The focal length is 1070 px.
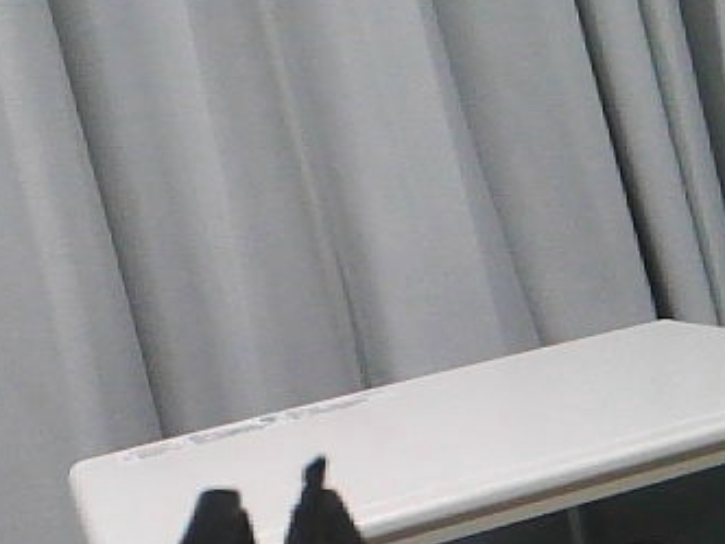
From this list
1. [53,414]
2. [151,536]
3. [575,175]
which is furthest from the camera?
[575,175]

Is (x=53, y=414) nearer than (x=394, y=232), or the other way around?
(x=53, y=414)

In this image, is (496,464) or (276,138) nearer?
(496,464)

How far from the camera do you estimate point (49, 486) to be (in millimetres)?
687

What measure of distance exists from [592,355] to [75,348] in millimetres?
307

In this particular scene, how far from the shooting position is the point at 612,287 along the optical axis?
0.82 m

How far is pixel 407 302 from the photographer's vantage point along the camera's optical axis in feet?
2.47

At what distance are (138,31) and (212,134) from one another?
0.279 ft

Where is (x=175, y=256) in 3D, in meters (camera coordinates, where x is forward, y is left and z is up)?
(0.713, 0.125, 0.010)

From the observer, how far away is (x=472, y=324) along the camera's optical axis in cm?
75.3

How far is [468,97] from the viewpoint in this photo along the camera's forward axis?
797 mm

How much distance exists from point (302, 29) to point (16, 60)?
201 millimetres

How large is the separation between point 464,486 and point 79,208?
1.176 ft

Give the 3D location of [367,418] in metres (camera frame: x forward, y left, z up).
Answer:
(0.524, -0.002, -0.071)

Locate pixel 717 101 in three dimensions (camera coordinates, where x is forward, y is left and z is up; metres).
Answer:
(0.862, -0.272, 0.132)

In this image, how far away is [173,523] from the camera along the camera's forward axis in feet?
1.37

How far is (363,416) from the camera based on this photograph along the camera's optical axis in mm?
530

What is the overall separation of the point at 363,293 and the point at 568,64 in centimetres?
22.7

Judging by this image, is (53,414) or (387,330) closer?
(53,414)

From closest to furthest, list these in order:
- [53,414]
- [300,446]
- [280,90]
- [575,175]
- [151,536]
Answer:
[151,536] < [300,446] < [53,414] < [280,90] < [575,175]

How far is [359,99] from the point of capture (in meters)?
0.73

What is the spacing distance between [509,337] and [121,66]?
32.3cm

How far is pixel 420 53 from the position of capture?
0.72m
